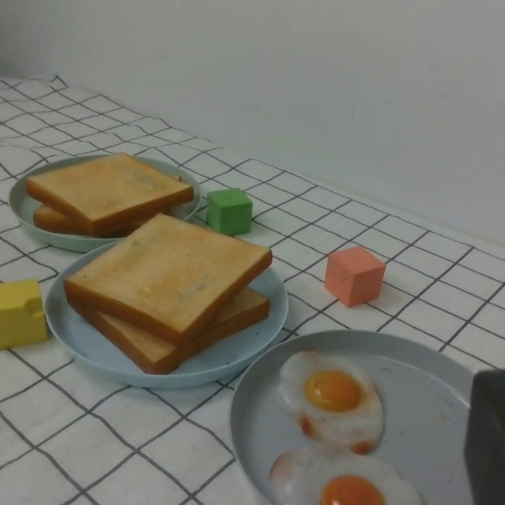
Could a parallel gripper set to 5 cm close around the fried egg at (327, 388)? no
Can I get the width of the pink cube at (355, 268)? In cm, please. roughly 4.9 cm
